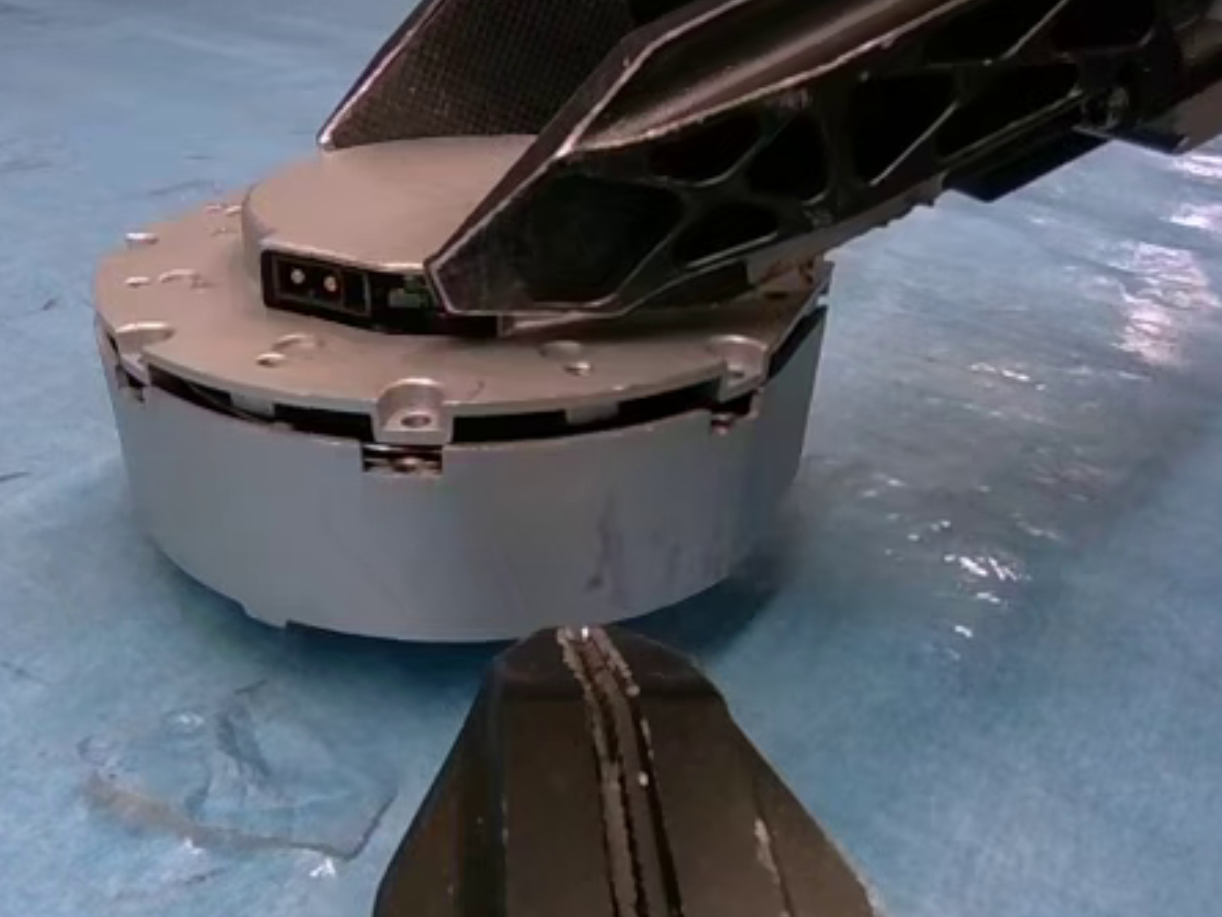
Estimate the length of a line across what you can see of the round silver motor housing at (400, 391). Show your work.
Physical span ≈ 8.5 cm
Edges: (111, 391), (811, 391)
Span in pixels = 811 − 111 = 700 px
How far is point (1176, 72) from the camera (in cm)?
11.2
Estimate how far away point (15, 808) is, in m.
0.11
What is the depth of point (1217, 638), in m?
0.15
